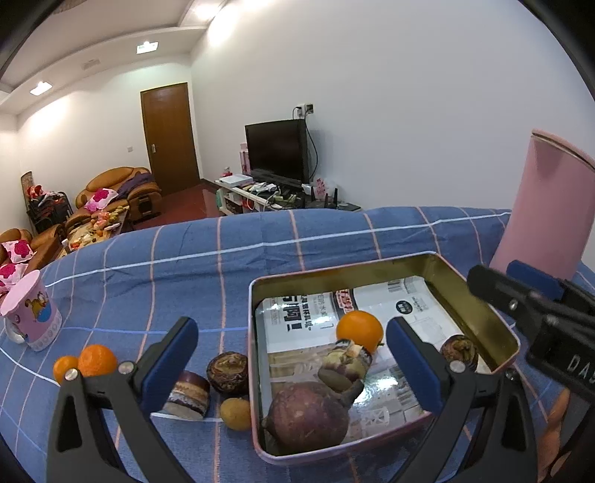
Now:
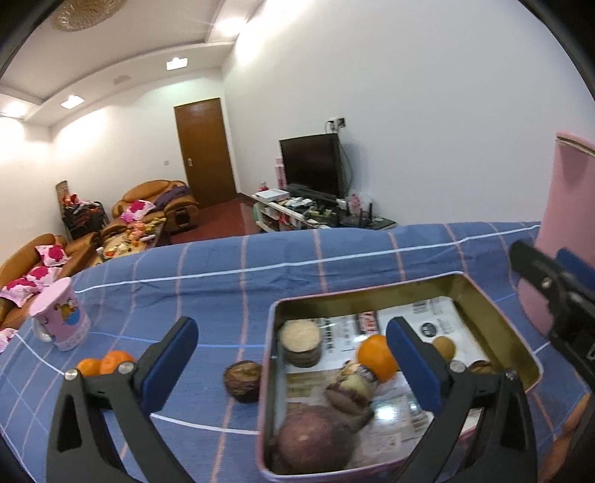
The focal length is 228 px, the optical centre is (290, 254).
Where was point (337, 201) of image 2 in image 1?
[303, 186]
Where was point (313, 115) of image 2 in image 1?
[281, 101]
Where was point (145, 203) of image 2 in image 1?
[109, 192]
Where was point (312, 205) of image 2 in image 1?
[276, 190]
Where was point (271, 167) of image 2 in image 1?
[235, 152]
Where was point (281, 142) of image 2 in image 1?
[247, 127]
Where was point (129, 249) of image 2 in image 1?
[94, 239]
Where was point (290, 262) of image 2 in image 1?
[267, 242]
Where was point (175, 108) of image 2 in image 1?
[141, 93]
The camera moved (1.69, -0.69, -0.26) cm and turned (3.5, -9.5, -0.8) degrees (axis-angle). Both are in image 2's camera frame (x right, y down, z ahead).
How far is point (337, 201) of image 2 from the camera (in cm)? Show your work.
Match in image 1: (303, 186)
Lens distortion: small
Without the rotation = (303, 186) rotated by (-3.5, 9.5, 0.8) degrees = (342, 200)
Shift in x = 342 - 337 = 5 px, too small to triangulate
Depth by eye ≈ 140.8 cm
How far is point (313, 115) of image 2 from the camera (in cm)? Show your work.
Match in image 1: (281, 101)
Lens distortion: too large to triangulate
Depth by eye ≈ 160.1 cm
